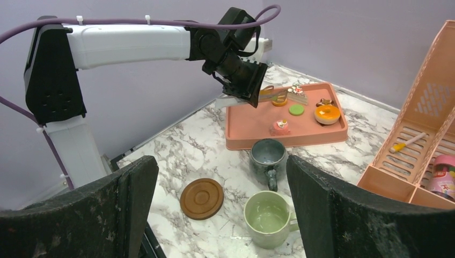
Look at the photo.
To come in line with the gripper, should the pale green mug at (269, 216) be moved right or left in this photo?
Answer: left
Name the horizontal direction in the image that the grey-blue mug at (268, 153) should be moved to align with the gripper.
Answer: left
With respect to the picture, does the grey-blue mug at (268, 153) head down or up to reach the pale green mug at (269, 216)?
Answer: down
